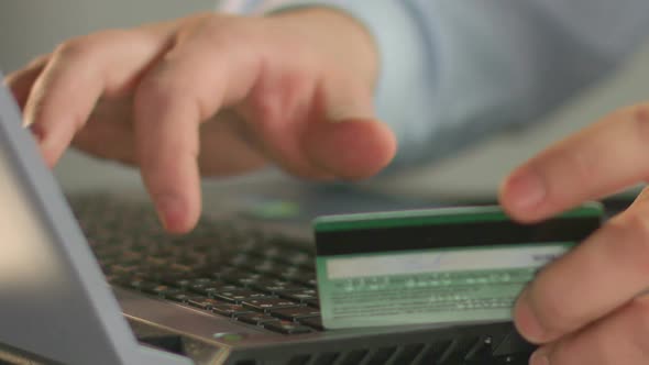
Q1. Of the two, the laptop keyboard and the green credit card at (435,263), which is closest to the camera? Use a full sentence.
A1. Of the green credit card at (435,263) and the laptop keyboard, the one nearer the lens is the green credit card.

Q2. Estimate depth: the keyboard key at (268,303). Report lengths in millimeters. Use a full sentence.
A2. From where the picture was taken, the keyboard key at (268,303) is about 416 millimetres away.

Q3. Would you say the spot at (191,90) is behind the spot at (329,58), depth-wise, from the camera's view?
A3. No

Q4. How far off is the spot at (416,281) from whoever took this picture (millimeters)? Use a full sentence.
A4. Along the camera's viewing axis, the spot at (416,281) is 375 millimetres out.

